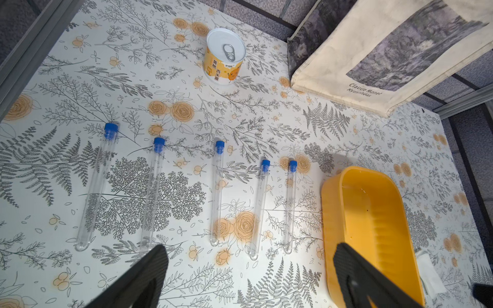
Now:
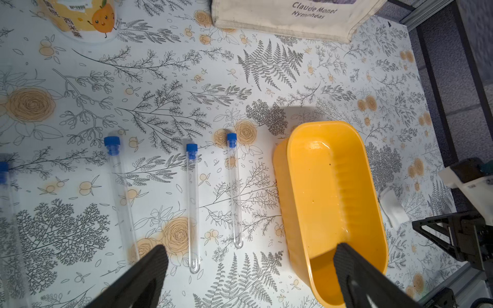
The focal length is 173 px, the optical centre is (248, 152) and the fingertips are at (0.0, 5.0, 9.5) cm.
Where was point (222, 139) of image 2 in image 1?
[285, 164]
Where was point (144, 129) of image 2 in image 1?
[238, 142]
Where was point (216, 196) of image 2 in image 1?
[275, 205]
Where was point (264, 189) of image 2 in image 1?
[311, 212]
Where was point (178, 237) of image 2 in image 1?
[245, 226]
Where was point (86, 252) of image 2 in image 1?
[188, 214]
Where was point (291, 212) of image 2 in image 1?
[336, 236]
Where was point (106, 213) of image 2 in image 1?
[205, 191]
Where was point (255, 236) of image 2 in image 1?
[300, 249]
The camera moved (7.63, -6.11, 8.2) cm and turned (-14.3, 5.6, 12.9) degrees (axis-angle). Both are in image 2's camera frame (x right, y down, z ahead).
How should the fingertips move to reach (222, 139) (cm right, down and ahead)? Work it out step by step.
In image 1: (285, 164)
Lens distortion: small
Without the rotation = (285, 164) rotated by (14.3, -5.6, -12.9) degrees = (265, 114)
Disparity in x = 265 - 222 = 43 px
Pixels from centre = 265 - 248 = 17 px
Depth = (focal length * move right - pixels from centre * move ahead) / disparity = (173 * 7.63 - 17 * 8.2) / 43 = (1319.99 - 139.4) / 43 = 1180.59 / 43 = 27.5 cm
Right of the camera: about -4.2 cm
Down from the camera: about -1.9 cm
Offset = (right, down, depth) - fingertips = (-4.2, -1.9, 27.5) - (0.0, 5.0, 9.5) = (-4.2, -6.9, 18.0) cm
Between the fingers? no
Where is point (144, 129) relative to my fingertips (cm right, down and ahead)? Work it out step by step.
In image 1: (238, 142)
Lens distortion: small
Without the rotation = (238, 142) rotated by (14.3, -5.6, -12.9) degrees = (213, 102)
Disparity in x = 213 - 144 = 69 px
Pixels from centre = 213 - 248 = -35 px
Depth = (focal length * move right - pixels from centre * move ahead) / disparity = (173 * 7.63 - (-35) * 8.2) / 69 = (1319.99 - (-287)) / 69 = 1606.99 / 69 = 23.3 cm
Right of the camera = (x - centre x) * depth / focal length = (144 - 248) * 23.3 / 173 = -14.0 cm
Down from the camera = (y - centre y) * depth / focal length = (129 - 152) * 23.3 / 173 = -3.1 cm
Offset = (right, down, depth) - fingertips = (-14.0, -3.1, 23.3) - (0.0, 5.0, 9.5) = (-14.0, -8.1, 13.8) cm
Between the fingers? no
